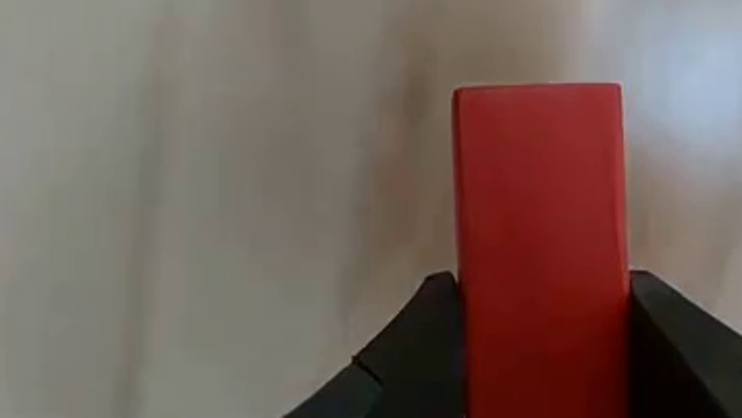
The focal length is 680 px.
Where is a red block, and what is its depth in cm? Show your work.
Pixel: (539, 134)
Endpoints: (467, 328), (627, 322)
Size in the image = sqrt((627 - 467)^2 + (328 - 322)^2) = 160 px
True size: about 2.2 cm
Depth = focal length * true size / size in the image = 680 * 2.2 / 160 = 9.4 cm
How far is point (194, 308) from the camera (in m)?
0.15
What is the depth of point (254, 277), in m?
0.14
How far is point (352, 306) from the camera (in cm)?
14.4
